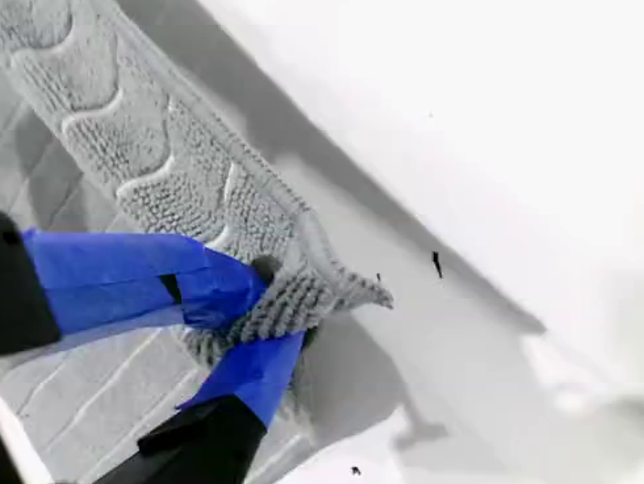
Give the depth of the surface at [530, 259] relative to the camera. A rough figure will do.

About 16 centimetres from the camera.

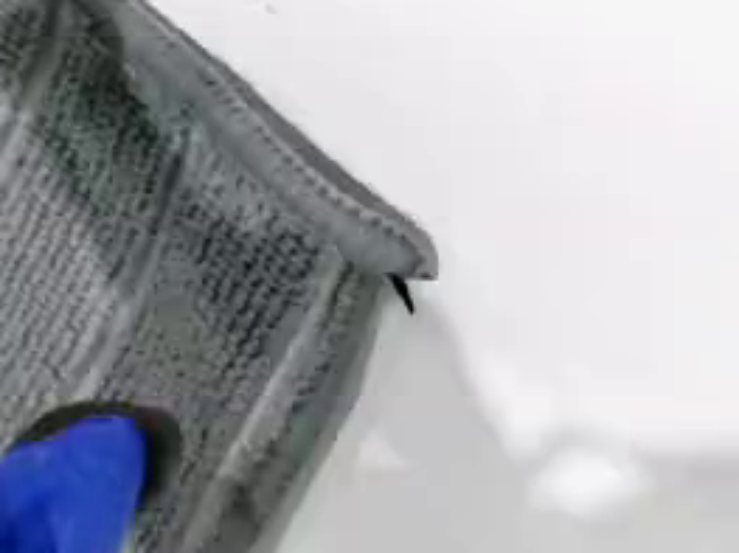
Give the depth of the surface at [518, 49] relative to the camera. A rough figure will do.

About 13 centimetres from the camera.

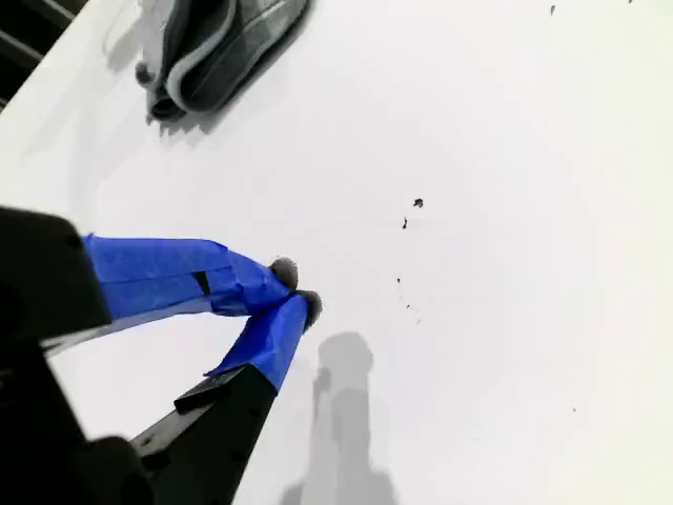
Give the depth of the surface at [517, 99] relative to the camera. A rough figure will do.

About 16 centimetres from the camera.

